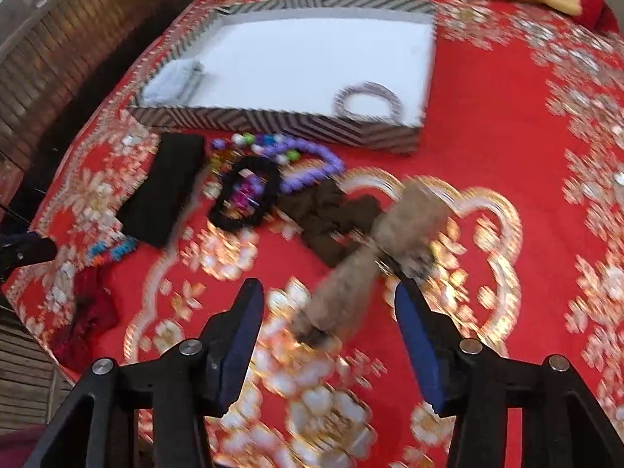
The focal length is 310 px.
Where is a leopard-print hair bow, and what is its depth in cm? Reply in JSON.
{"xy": [371, 264], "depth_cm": 17.9}
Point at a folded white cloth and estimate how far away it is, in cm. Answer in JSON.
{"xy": [175, 82], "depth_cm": 31.2}
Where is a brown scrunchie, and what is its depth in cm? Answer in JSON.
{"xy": [335, 220], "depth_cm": 21.0}
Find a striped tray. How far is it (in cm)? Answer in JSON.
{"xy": [271, 119], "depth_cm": 25.3}
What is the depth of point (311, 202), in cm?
21.2
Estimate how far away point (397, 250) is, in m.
0.188
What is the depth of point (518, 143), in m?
0.232
